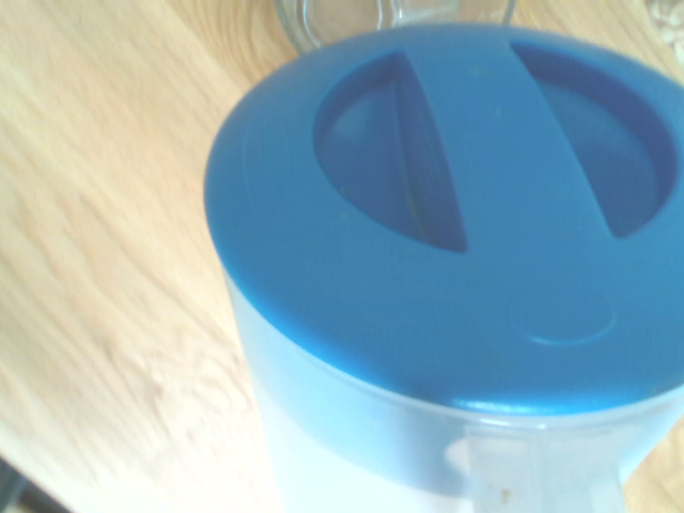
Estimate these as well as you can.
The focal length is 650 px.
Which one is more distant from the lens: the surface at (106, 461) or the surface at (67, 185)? surface at (106, 461)
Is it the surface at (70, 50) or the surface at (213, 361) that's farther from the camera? surface at (213, 361)
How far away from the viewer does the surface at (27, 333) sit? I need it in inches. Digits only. 15.1
